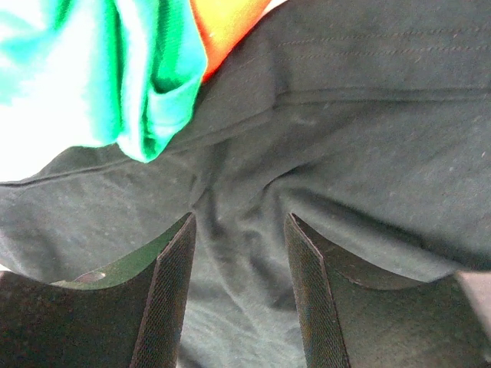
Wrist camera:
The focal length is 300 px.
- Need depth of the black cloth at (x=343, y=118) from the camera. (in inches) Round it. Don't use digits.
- six inches
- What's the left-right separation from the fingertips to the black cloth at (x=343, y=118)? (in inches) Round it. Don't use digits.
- two inches to the right
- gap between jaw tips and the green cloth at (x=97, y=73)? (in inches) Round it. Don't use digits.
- three inches
